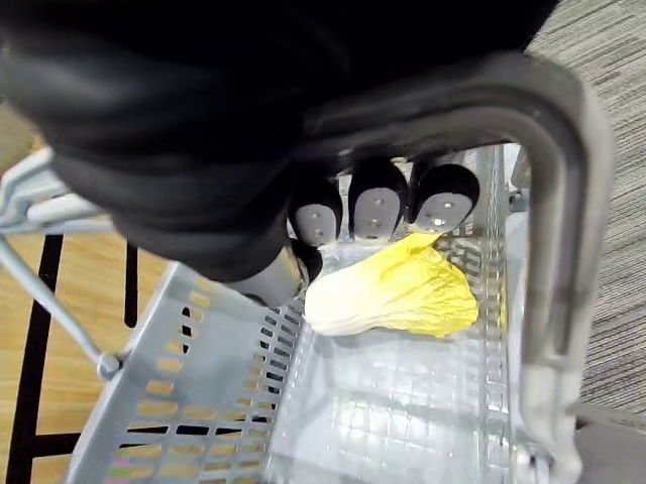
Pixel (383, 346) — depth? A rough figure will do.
32 centimeters.

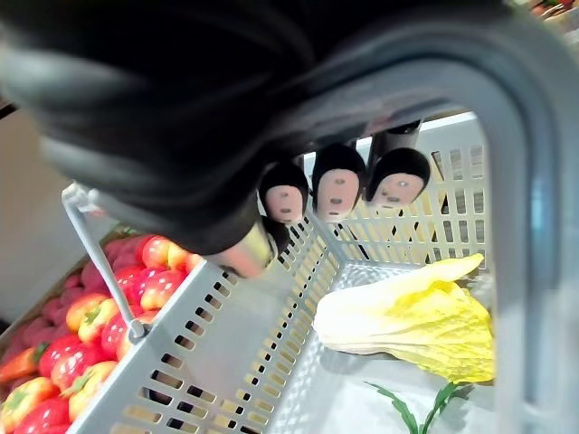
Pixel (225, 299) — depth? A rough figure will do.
25 centimeters.

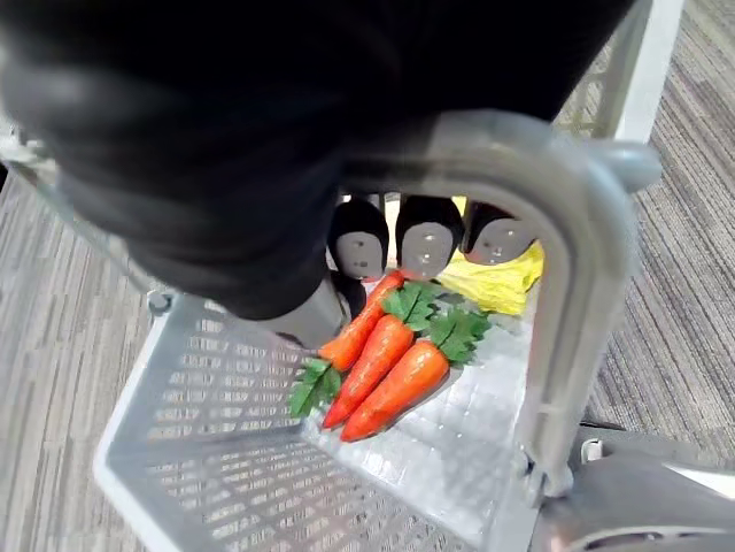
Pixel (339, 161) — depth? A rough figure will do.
6 centimeters.

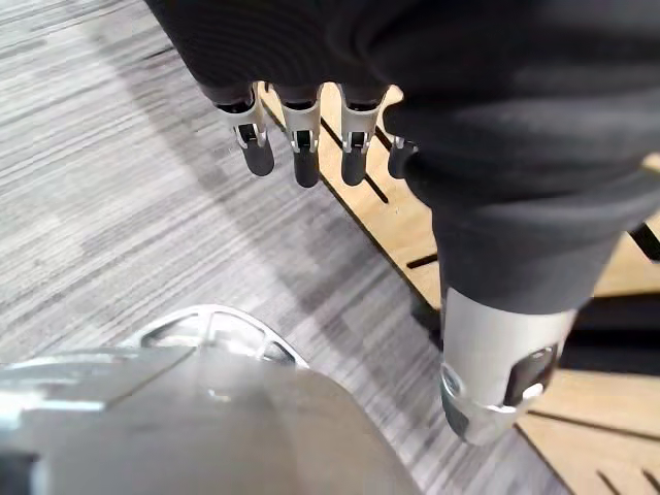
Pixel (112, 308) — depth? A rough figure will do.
53 centimeters.

